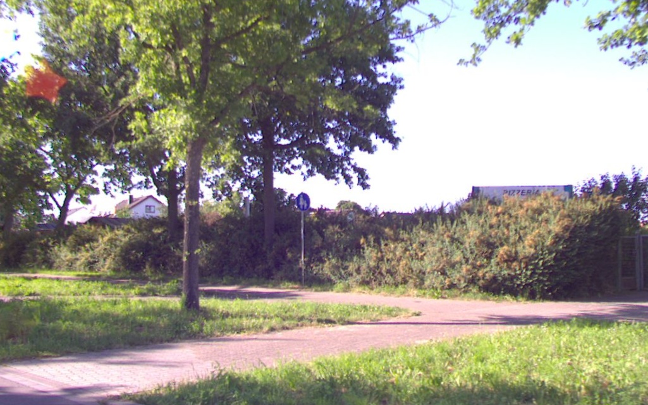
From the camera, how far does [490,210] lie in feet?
57.1

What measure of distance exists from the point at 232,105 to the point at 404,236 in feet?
22.4

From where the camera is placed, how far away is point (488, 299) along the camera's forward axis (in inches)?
611

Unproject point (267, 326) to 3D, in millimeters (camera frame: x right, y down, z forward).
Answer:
(-989, 2117, 10973)

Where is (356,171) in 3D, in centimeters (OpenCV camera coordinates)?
(124, -112, 2353)

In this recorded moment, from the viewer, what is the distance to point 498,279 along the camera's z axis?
15876mm

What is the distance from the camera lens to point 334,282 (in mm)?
19301

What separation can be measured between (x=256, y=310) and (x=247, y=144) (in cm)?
877

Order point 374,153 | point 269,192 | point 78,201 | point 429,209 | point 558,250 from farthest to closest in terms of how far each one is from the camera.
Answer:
point 78,201 → point 374,153 → point 269,192 → point 429,209 → point 558,250

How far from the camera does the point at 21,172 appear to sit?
19.3m

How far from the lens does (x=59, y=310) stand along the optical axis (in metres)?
12.4

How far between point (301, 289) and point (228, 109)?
28.4ft

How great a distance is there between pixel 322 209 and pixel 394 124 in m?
4.08

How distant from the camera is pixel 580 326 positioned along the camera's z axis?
395 inches

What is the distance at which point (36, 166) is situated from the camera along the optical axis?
17909 millimetres

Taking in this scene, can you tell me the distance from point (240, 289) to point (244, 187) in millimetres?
8049

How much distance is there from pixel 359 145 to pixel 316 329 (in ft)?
47.9

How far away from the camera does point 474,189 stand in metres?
19.4

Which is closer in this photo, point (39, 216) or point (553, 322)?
point (553, 322)

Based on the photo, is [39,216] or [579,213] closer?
[579,213]

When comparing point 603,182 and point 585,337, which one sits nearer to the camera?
point 585,337

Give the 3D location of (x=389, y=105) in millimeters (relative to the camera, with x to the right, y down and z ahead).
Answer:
(2362, -3365, 22655)

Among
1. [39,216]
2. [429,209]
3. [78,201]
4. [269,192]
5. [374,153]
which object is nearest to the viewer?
[429,209]
